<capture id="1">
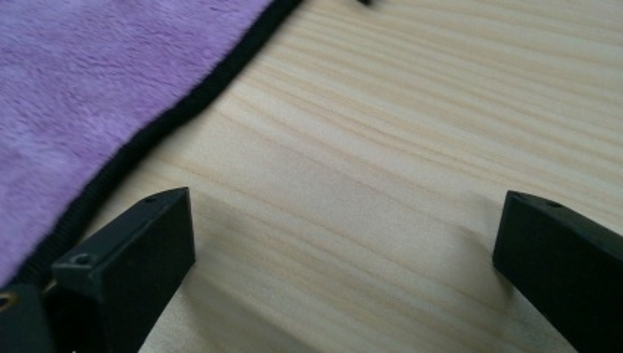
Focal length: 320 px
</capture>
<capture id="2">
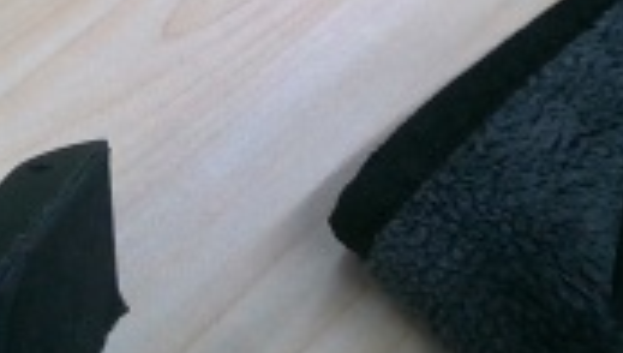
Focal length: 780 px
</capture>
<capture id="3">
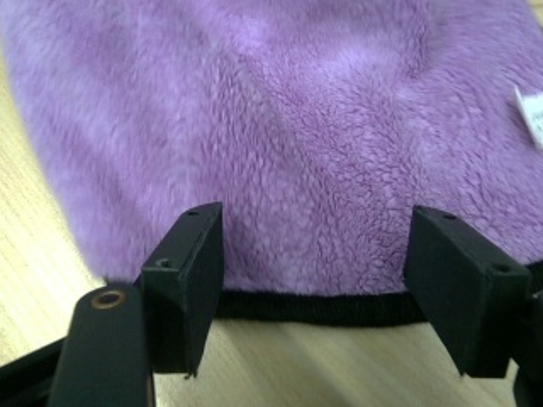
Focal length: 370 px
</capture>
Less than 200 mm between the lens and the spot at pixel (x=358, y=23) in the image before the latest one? yes
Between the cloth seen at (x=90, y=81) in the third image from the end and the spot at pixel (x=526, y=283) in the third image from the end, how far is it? roughly 164 mm
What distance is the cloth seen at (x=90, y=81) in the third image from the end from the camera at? Estimated at 129 mm.
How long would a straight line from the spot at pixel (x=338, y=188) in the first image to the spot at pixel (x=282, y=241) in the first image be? It comes to 26 mm.
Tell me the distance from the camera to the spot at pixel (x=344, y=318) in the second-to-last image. The depth is 138 mm.
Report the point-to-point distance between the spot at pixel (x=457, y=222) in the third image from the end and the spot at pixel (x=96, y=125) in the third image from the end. Approximately 135 mm.
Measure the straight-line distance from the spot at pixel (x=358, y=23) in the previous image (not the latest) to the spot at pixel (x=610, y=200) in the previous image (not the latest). Estimated: 67 mm.
